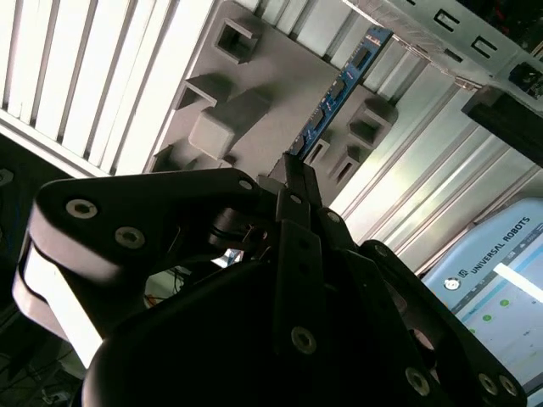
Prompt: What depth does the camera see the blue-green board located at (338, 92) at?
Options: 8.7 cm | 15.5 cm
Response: 15.5 cm

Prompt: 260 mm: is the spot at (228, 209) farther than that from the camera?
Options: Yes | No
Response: No

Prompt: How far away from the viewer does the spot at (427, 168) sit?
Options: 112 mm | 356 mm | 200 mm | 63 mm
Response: 356 mm

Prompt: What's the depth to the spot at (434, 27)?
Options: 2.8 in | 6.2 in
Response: 6.2 in

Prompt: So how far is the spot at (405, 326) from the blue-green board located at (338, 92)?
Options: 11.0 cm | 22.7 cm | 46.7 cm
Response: 11.0 cm

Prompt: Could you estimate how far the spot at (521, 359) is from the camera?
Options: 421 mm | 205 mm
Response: 421 mm

